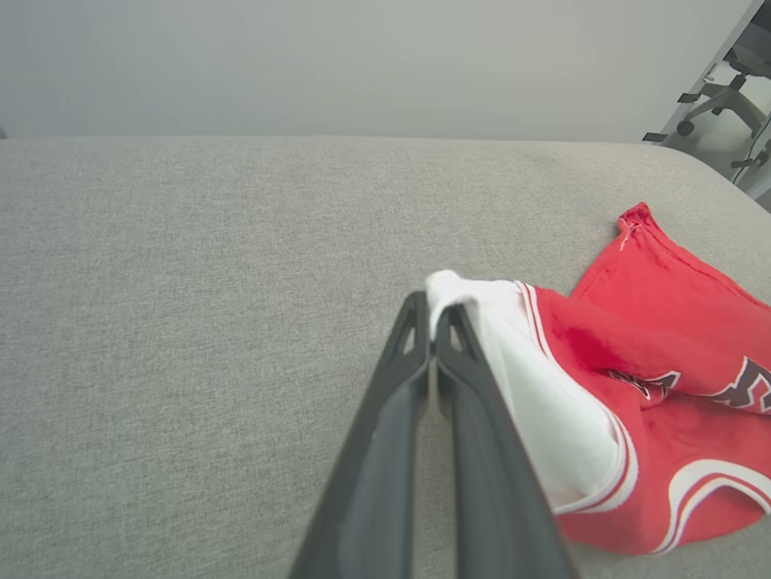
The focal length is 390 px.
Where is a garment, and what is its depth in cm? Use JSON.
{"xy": [691, 419], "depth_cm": 25.2}
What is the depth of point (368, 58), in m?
0.530
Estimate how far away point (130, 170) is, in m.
0.298
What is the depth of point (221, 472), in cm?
18.3
